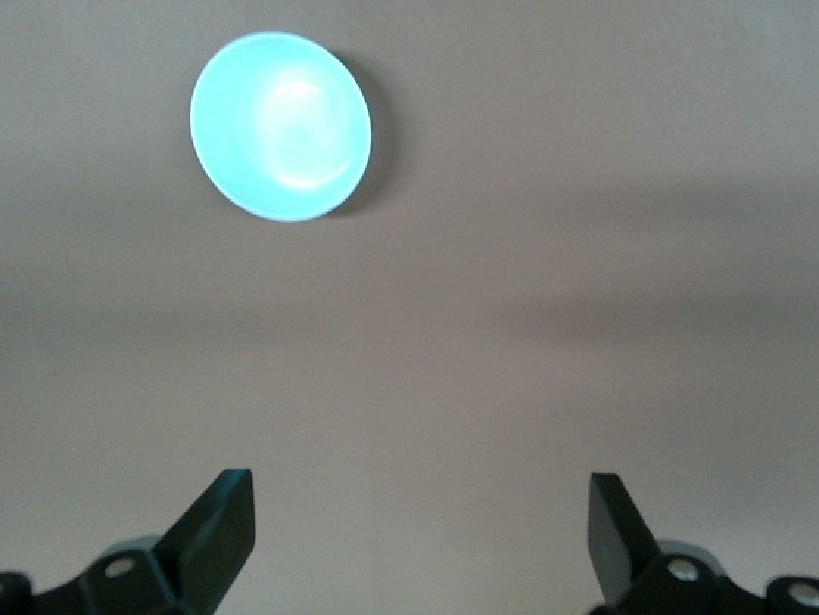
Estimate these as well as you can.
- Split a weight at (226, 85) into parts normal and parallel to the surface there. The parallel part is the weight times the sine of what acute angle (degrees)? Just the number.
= 44
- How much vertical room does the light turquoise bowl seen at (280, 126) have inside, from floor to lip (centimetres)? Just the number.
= 3.4
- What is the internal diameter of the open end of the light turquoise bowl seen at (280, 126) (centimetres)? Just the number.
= 11.3
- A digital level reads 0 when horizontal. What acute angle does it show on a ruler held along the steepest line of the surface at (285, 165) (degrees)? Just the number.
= 5
